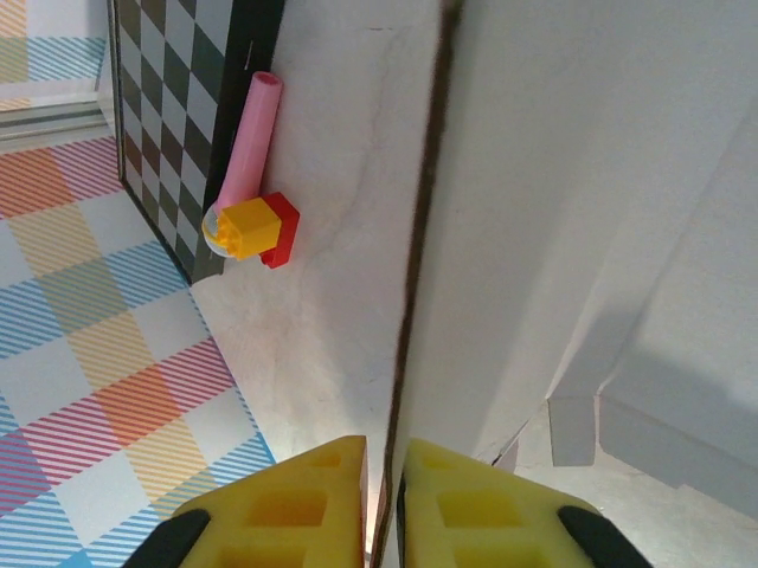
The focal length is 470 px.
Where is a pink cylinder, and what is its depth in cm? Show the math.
Pixel: (241, 186)
Endpoints: (235, 140), (266, 150)
Apparent size = √((266 − 235)² + (150 − 140)²) = 33 px
True size ≈ 2.5 cm
Distance from the camera = focal length × true size / apparent size = 470 × 2.5 / 33 = 35.6 cm
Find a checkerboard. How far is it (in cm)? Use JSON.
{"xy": [191, 53], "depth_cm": 34.8}
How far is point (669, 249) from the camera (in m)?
0.202
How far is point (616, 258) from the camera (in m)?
0.220
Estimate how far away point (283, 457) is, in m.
0.663
